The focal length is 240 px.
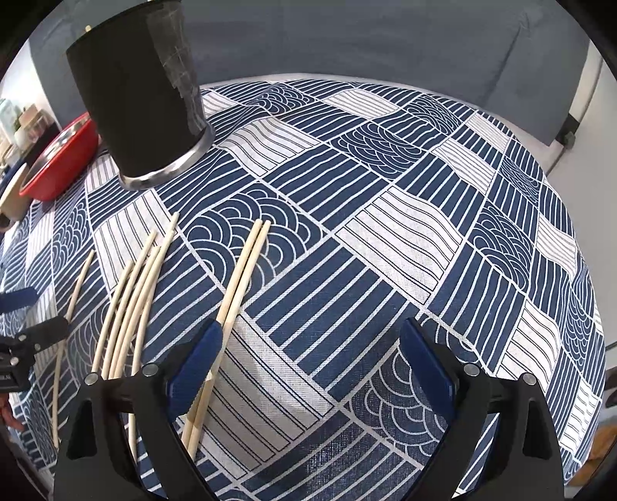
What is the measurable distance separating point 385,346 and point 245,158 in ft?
0.599

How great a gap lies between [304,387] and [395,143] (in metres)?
0.228

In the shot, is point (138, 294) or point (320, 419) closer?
point (320, 419)

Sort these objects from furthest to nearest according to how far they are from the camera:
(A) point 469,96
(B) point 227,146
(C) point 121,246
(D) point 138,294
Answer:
(A) point 469,96
(B) point 227,146
(C) point 121,246
(D) point 138,294

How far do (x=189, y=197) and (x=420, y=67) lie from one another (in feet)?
1.239

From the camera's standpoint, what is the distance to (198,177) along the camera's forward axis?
0.595ft

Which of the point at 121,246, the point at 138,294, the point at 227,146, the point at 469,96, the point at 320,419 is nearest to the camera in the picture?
the point at 320,419

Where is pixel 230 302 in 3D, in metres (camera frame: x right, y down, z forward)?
(-0.044, 0.027, 0.130)

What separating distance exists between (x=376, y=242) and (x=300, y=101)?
0.218 m

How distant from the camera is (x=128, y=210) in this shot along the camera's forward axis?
165mm

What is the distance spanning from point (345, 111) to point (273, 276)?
8.62 inches

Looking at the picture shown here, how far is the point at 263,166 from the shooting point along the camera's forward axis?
0.188 metres

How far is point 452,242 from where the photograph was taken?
15.3cm

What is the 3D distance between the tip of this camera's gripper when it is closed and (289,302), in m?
0.016

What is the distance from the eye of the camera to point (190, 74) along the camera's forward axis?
141mm

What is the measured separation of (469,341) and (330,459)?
108 mm

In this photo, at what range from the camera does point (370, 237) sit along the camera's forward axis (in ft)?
0.503

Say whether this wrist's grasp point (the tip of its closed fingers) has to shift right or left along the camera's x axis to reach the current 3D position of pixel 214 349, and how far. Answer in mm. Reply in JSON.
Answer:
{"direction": "left", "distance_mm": 45}

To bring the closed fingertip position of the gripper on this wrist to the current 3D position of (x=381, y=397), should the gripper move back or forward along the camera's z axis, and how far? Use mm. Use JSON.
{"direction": "back", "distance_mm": 24}

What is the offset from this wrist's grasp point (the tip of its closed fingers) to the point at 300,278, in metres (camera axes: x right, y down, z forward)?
(-0.005, -0.024, 0.010)

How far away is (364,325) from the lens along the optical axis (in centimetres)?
12.5

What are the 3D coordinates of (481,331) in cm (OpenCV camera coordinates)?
(11.4, 4.9, 12.0)

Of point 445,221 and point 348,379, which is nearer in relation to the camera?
point 348,379

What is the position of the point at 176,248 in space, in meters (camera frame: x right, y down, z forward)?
(-0.091, -0.006, 0.148)

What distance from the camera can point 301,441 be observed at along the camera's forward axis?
94 mm

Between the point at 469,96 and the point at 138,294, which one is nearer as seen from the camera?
the point at 138,294

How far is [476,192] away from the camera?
0.597ft
